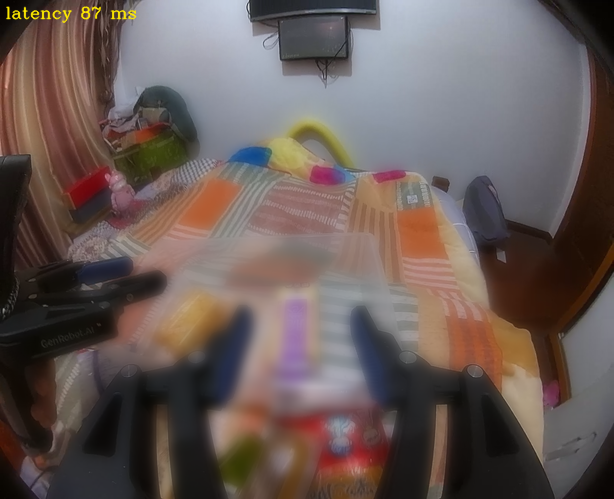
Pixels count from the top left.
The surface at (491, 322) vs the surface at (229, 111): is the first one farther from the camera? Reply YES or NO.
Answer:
NO.
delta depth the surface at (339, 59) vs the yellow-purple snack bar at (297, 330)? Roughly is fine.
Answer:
About 786 mm.
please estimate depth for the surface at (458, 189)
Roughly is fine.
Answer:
About 1316 mm.
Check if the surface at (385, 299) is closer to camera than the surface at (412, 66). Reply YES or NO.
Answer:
YES.
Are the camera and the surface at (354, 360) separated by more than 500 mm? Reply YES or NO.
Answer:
NO.
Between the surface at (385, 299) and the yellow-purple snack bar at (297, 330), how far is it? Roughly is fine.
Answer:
About 85 mm.
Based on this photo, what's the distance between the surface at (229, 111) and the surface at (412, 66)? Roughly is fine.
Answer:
About 1209 mm.
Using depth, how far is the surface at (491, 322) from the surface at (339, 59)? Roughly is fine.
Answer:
About 1430 mm.
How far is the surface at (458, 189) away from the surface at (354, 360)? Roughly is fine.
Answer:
About 1611 mm.
